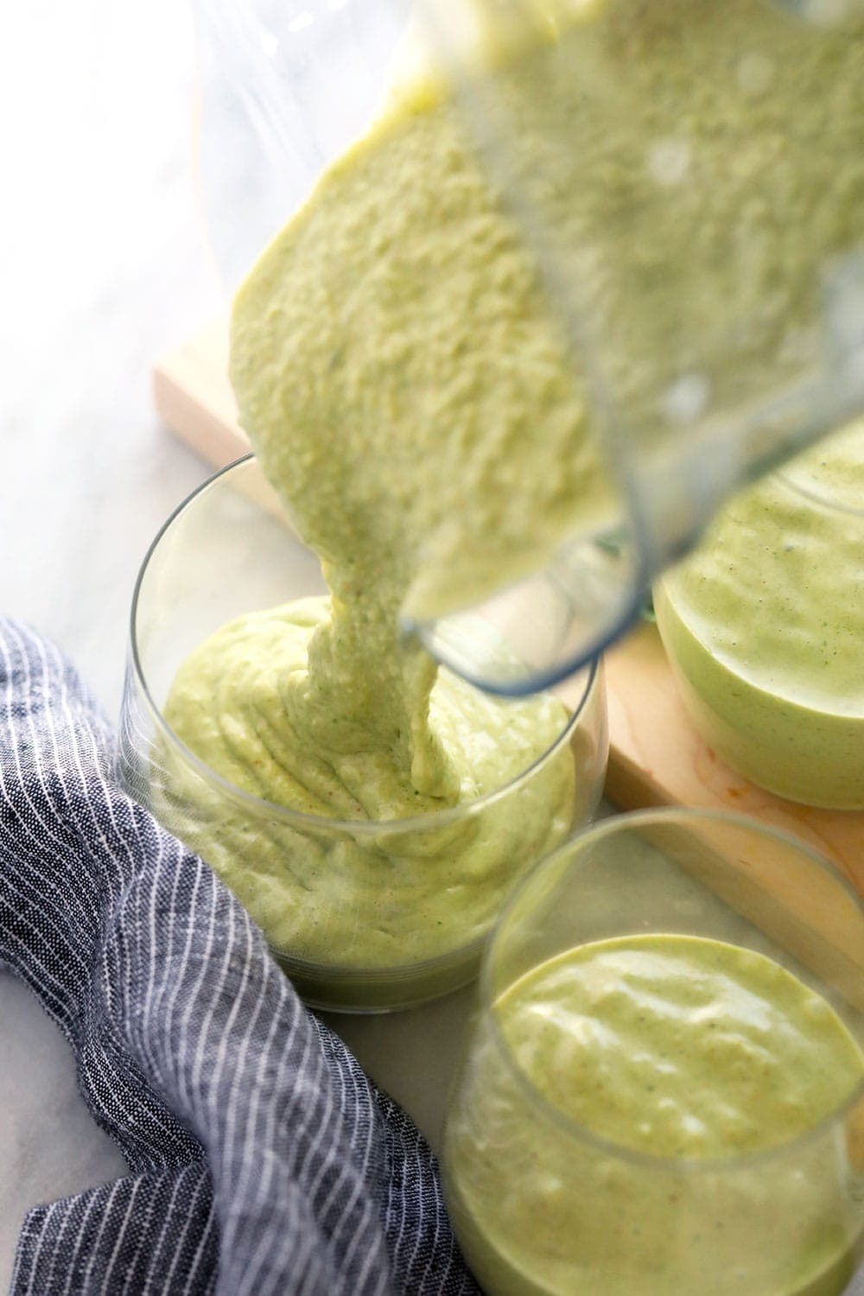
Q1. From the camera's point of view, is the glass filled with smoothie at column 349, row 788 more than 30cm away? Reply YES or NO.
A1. YES.

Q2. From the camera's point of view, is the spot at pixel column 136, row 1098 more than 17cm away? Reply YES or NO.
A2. YES.

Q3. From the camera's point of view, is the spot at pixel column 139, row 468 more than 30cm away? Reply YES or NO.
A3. YES.

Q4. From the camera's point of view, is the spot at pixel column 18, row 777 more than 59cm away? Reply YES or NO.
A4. NO.

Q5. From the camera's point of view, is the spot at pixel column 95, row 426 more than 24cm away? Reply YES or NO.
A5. YES.

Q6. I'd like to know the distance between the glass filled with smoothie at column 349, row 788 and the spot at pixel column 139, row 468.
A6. 14.2cm or so.

